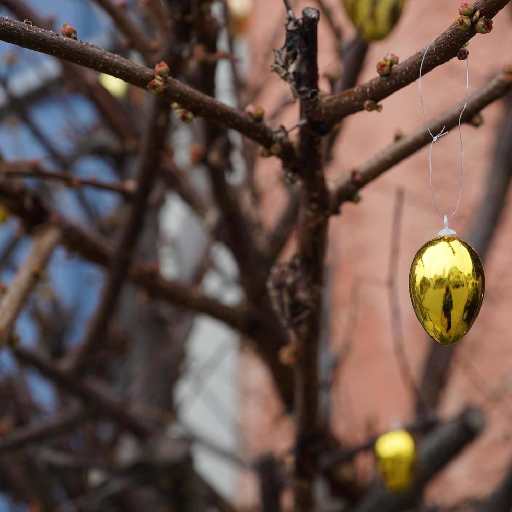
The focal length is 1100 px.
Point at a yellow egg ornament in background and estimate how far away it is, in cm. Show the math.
Location: (446, 286)
Opposite edges: (445, 217), (446, 343)
Apparent size = √((446 − 445)² + (343 − 217)²) = 126 px
Real size ≈ 6.5 cm
Depth = focal length × real size / apparent size = 1100 × 6.5 / 126 = 56.7 cm
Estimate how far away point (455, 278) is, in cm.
56.3
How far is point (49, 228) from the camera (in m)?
0.788
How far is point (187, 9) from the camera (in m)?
0.703
